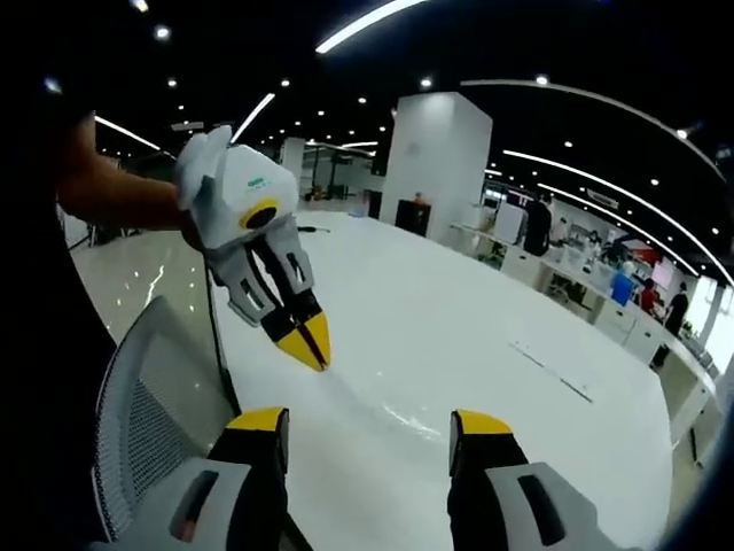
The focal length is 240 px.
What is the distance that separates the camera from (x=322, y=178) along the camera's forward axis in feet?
16.943

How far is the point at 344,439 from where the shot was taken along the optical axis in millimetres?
273

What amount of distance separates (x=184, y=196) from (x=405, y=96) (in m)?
3.204

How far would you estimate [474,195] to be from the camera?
2476 millimetres

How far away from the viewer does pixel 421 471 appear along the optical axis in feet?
0.787

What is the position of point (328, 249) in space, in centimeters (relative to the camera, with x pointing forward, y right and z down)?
(94.4, -15.6, -17.8)

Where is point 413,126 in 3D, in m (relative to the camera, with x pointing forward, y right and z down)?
(2.245, 0.518, -1.907)

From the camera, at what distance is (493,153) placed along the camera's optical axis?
11.906 ft

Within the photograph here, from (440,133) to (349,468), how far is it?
2.736m

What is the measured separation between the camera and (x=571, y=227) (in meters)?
3.436

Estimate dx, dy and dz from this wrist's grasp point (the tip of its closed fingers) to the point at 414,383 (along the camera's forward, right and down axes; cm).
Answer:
(25.6, 6.7, 9.5)

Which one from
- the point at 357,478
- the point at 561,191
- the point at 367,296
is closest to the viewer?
the point at 357,478

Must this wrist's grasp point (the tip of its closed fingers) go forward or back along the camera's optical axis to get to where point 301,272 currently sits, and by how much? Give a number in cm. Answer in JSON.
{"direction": "forward", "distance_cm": 7.2}

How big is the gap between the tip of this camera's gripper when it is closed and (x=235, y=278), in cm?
13.9

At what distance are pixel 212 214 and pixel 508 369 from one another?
552 mm

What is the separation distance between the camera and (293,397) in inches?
12.52

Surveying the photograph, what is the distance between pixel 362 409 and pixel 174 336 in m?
0.290

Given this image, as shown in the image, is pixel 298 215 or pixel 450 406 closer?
pixel 450 406

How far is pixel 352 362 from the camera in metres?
0.409

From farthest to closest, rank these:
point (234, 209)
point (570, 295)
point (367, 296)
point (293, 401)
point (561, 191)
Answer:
point (561, 191) > point (570, 295) > point (367, 296) > point (293, 401) > point (234, 209)

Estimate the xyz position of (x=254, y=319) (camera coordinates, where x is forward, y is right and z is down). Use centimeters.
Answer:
(17.6, -8.9, 2.0)

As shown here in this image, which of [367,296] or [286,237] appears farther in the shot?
[367,296]

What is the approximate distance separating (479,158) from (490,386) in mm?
2797

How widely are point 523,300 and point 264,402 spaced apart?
936mm

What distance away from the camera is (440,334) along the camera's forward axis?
20.81 inches

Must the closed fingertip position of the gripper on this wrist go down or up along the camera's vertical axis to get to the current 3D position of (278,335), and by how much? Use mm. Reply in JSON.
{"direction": "up", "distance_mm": 22}

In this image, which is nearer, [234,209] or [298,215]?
[234,209]
